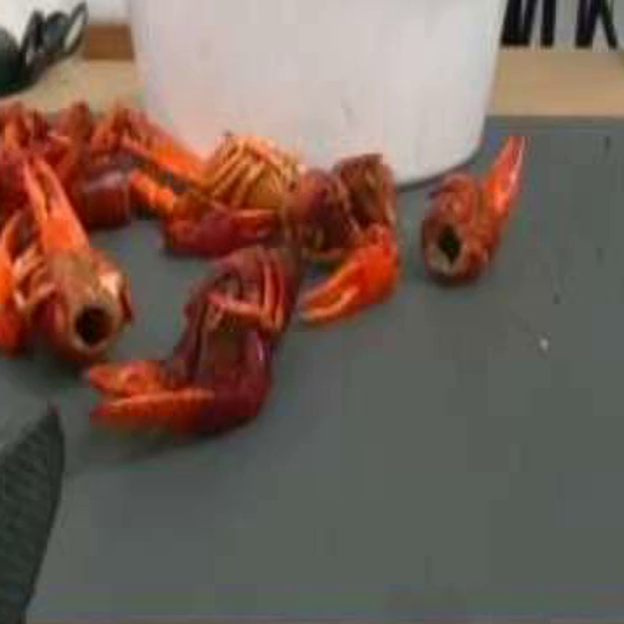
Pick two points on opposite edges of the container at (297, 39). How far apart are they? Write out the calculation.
Actual size: about 17.9 cm
Edge pixels: (132, 28), (494, 54)
Size in pixels = sqrt((494 - 132)^2 + (54 - 28)^2) = 363 px
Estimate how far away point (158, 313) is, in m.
0.306
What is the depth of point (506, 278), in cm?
33.8
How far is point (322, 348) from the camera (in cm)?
28.9
